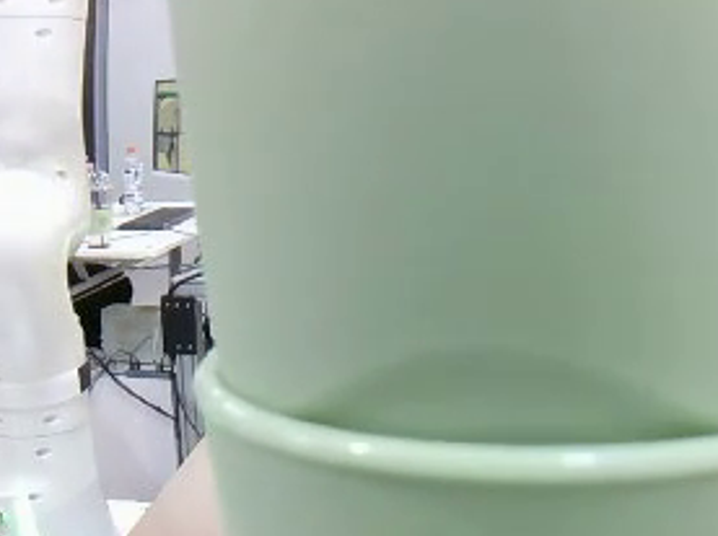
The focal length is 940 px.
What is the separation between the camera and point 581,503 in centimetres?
6.5

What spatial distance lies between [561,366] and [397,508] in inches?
0.65

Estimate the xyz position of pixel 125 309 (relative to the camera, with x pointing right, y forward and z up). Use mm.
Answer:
(-654, 2562, -104)

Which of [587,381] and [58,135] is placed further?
[58,135]

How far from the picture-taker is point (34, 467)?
861 millimetres

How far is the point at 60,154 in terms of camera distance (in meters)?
0.864

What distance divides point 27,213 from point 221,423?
0.766 meters

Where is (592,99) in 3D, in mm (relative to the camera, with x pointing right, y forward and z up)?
(15, 61, 12)

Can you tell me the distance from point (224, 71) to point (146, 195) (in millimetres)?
3496

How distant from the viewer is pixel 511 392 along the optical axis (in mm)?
67

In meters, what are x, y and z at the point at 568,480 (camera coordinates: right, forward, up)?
(0.015, 0.064, -0.015)

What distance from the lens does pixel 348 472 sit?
7.1cm

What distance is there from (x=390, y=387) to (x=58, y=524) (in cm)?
88.8

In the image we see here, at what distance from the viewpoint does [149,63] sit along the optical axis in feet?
13.622

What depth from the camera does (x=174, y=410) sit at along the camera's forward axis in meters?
2.505

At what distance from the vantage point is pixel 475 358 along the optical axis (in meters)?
0.067

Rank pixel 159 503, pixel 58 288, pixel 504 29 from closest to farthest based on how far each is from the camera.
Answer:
pixel 504 29, pixel 159 503, pixel 58 288

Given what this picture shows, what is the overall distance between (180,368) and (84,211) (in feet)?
5.260

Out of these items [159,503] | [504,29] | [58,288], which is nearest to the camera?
[504,29]

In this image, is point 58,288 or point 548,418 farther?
point 58,288

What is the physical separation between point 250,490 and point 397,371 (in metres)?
0.020

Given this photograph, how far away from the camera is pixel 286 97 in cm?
7.0

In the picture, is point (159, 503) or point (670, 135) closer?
point (670, 135)
